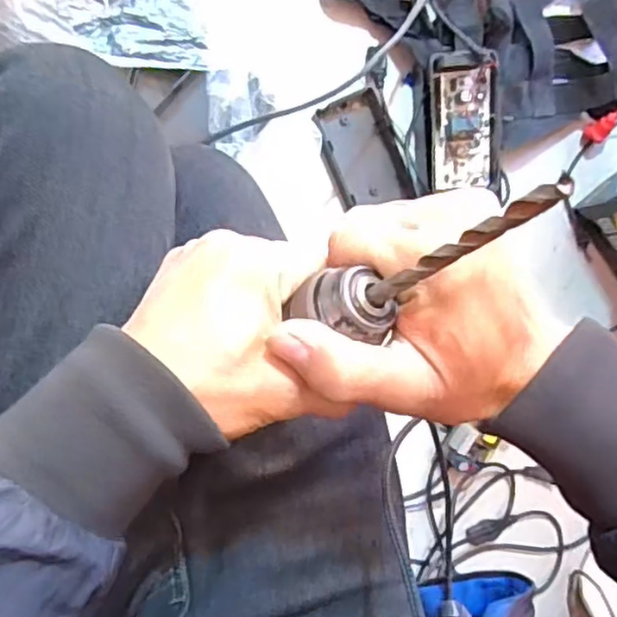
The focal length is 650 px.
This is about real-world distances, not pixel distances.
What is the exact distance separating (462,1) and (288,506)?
67.8 centimetres

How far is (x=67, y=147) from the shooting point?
1.020 feet

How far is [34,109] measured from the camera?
0.312 meters

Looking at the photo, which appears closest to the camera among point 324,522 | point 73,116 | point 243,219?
point 73,116

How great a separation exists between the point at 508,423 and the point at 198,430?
0.140m

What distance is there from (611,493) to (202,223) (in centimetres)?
29.7

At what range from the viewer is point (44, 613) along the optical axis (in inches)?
9.19

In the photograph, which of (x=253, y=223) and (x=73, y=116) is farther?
(x=253, y=223)

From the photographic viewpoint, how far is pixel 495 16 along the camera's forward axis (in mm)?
800

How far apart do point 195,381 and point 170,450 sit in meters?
0.031

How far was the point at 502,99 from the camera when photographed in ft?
2.672

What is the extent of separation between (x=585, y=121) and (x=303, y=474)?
70.0 cm

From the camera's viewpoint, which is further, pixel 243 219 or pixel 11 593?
pixel 243 219

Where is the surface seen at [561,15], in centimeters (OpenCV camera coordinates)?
(31.5, -36.6, 86.4)

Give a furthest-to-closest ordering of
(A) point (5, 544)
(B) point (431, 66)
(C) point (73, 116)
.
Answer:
1. (B) point (431, 66)
2. (C) point (73, 116)
3. (A) point (5, 544)

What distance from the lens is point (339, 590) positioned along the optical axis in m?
0.375

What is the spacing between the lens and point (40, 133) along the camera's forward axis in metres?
0.309

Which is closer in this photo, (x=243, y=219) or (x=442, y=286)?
(x=442, y=286)

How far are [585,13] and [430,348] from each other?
73.9 centimetres

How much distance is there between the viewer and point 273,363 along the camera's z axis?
0.882 feet

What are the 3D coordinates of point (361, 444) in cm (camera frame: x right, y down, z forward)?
(3.3, 8.9, 41.8)

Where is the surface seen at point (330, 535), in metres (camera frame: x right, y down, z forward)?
(0.013, 0.137, 0.382)

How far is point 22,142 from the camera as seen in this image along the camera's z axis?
1.009 feet
